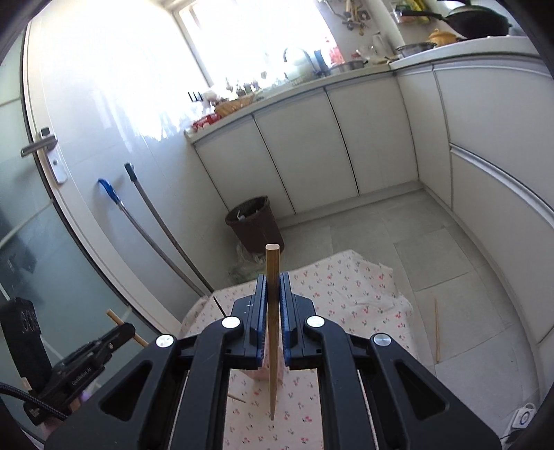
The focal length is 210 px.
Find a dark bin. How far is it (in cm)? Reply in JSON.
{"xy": [256, 230], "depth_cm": 107.0}
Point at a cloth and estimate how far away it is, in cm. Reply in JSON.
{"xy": [350, 291], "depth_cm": 47.4}
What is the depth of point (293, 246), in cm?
120.6
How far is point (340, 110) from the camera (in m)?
0.925
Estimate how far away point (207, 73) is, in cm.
142.1
